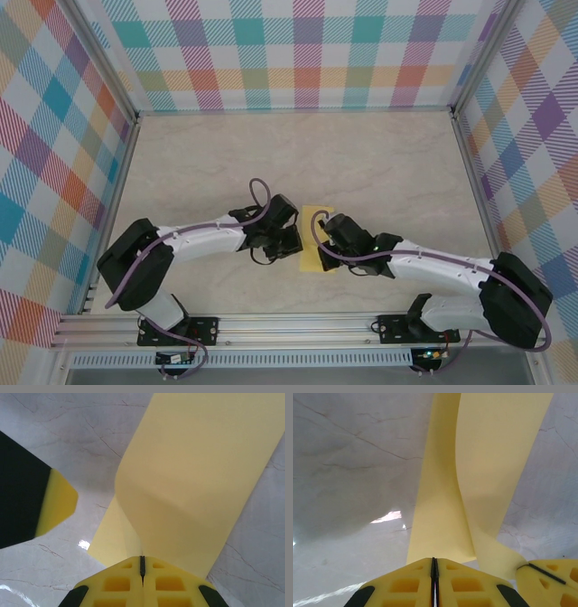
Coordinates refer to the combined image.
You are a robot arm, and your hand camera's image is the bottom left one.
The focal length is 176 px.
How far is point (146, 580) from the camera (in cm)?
6.7
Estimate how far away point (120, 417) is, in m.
0.17
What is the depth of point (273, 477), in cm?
12.6
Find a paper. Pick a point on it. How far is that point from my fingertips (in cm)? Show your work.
Where the fingertips would meet: at (143, 566), depth ≈ 9.3 cm
Paper: at (191, 482), depth ≈ 14.2 cm
Forward = object depth − fingertip depth = 14.2 − 9.3 = 4.9 cm
Right of the fingertips ≈ 4.0 cm
Down from the fingertips ≈ -5.0 cm
Distance = √(forward² + right² + down²) = √(4.9² + 4.0² + (-5.0)²) = 8.1 cm
